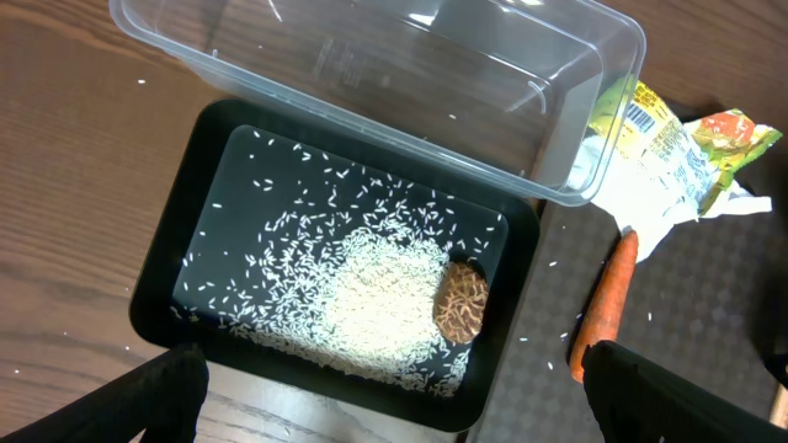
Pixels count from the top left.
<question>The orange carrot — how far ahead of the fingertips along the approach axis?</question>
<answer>Around 194mm forward.</answer>
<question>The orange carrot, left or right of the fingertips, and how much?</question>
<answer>Something like 172mm to the right.</answer>
